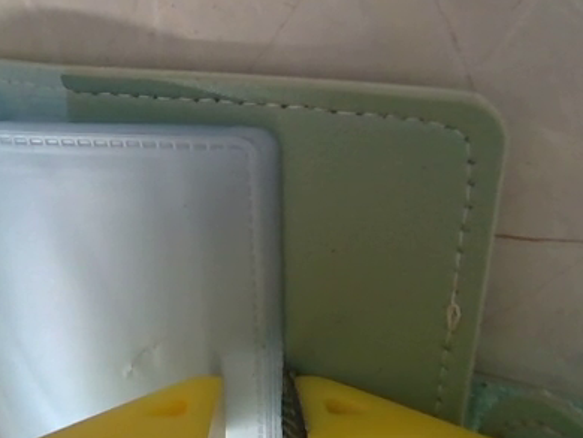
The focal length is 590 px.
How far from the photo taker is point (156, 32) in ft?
0.251

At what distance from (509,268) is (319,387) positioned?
0.100 feet

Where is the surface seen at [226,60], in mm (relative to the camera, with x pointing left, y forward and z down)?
(9, 75, -21)

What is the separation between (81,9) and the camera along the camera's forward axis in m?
0.079

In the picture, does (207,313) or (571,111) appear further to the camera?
(207,313)

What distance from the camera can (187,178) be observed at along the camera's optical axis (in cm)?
8.1

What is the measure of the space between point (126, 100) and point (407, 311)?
0.049m

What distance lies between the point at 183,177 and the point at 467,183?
0.123 ft

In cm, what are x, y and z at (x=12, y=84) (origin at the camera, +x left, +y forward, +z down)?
(4.4, 8.8, -2.1)

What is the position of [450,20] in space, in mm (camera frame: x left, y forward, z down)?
(-17, 65, -22)

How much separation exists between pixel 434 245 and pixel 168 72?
0.042 metres

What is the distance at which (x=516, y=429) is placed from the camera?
0.276ft

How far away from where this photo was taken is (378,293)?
0.272ft

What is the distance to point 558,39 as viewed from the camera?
0.205ft

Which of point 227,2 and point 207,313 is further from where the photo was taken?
point 207,313

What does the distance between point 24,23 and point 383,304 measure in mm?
66

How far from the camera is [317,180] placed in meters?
0.078

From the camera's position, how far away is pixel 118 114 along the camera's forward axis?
0.275ft

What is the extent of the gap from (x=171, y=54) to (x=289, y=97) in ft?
0.059

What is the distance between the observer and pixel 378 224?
0.257 ft
